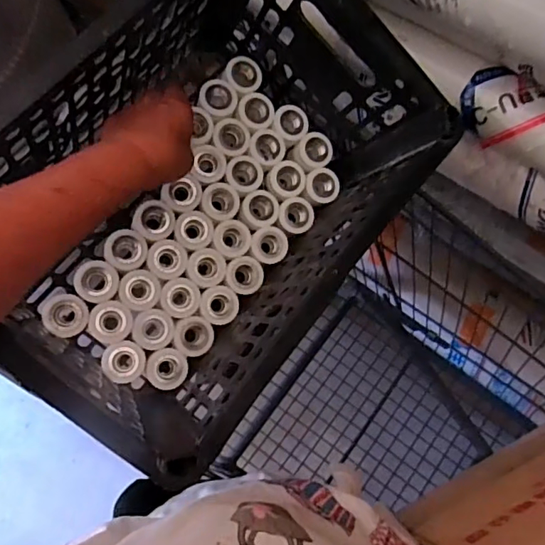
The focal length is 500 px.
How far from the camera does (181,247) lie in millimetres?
512

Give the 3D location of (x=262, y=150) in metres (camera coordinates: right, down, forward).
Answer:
(-0.011, -0.135, 0.552)

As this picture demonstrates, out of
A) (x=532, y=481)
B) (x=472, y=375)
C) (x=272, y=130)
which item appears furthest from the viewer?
(x=472, y=375)

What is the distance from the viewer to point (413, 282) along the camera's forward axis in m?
0.81

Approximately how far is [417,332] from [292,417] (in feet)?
0.91

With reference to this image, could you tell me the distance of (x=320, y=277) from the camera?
15.40 inches

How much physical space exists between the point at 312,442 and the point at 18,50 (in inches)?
29.48

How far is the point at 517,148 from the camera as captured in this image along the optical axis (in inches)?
21.02

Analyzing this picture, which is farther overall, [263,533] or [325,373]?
[325,373]

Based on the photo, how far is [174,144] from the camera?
0.39 m

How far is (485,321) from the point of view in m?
0.73

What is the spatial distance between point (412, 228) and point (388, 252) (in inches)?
3.81

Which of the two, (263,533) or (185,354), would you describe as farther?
(185,354)

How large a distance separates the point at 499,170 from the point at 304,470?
1.854 feet

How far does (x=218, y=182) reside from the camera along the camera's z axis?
0.53 metres

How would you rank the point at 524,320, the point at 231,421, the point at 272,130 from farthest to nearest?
the point at 524,320
the point at 272,130
the point at 231,421

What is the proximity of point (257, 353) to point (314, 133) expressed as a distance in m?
0.29

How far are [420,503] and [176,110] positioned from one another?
0.42m

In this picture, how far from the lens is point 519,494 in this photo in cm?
42.2

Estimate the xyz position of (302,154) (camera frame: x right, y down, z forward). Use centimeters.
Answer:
(3.4, -13.4, 56.9)

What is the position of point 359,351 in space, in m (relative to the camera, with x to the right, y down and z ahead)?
(0.163, 0.148, 0.933)

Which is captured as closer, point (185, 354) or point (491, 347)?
point (185, 354)

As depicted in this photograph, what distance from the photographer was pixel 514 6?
439mm
